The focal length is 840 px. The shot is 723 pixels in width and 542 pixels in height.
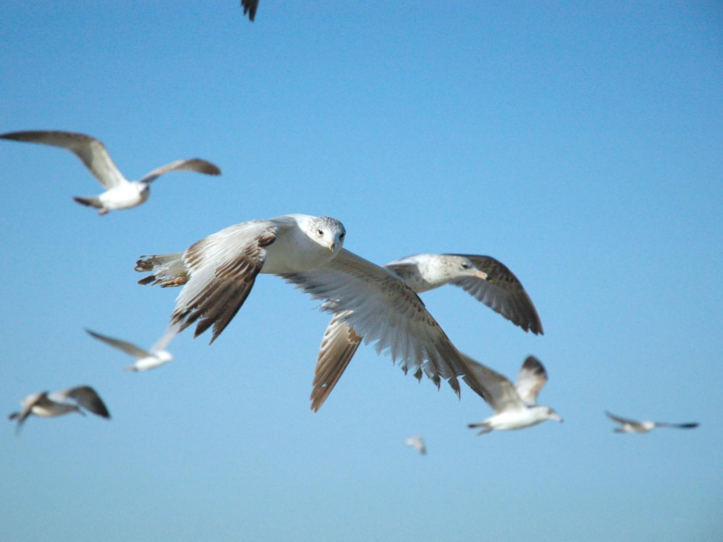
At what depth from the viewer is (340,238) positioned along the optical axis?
21.9 feet

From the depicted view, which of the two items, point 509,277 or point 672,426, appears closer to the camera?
point 509,277

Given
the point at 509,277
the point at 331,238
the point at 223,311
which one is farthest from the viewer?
the point at 509,277

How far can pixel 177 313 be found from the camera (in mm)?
5019

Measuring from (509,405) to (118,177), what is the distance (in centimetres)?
787

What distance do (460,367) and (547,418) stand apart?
7.58m

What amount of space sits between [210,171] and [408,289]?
792cm

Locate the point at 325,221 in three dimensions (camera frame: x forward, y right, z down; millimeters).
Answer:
(6620, -283, -389)

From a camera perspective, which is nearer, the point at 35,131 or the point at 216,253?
the point at 216,253

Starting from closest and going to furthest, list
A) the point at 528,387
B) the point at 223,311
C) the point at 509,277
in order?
the point at 223,311 → the point at 509,277 → the point at 528,387

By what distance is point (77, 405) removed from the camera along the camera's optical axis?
13167 millimetres

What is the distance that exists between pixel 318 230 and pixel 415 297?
1607 mm

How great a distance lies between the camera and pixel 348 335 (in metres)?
8.44

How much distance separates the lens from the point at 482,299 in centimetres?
1248

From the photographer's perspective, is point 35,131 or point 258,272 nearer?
point 258,272

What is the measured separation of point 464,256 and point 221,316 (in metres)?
6.84

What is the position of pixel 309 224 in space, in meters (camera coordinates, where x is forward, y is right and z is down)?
(6.63, -0.41, -0.37)

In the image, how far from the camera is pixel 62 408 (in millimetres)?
13076

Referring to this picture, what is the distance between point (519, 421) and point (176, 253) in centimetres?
875

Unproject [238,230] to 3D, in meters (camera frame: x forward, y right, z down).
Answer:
(5.98, -0.88, -0.29)

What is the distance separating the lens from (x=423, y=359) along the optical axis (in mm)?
7682

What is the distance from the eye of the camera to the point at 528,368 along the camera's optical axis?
1538 centimetres

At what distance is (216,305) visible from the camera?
5.06m
